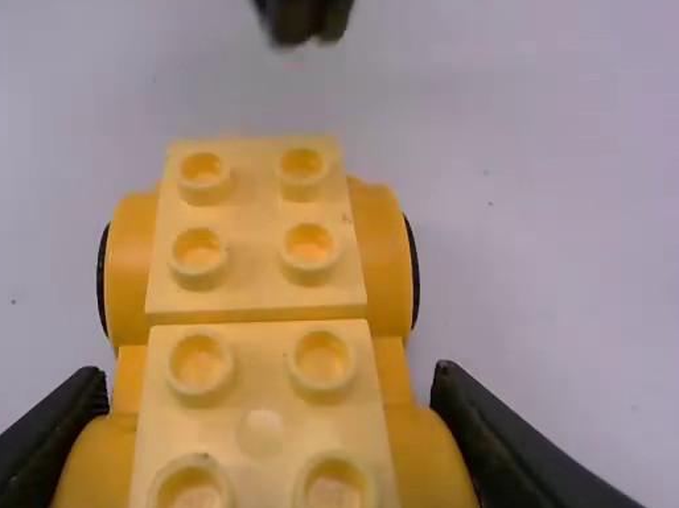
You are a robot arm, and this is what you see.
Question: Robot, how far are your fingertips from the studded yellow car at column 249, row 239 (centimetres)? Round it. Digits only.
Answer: 3

